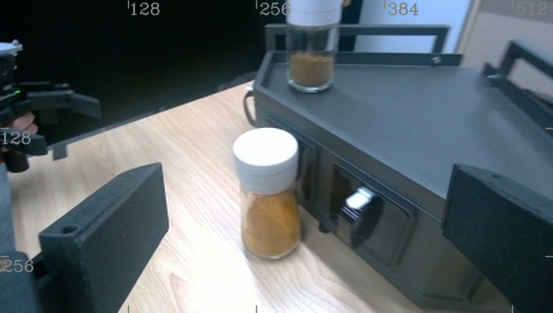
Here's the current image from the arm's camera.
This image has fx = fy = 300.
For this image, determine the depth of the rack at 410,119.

roughly 13.3 inches

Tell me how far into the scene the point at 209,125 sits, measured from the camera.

roughly 22.5 inches

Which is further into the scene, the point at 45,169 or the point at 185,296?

the point at 45,169

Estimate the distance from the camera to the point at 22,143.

roughly 14.3 inches

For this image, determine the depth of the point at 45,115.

roughly 18.0 inches

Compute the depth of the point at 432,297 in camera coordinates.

roughly 10.5 inches

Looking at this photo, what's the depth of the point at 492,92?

roughly 15.7 inches

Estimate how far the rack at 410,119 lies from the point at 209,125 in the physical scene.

roughly 14.5 inches

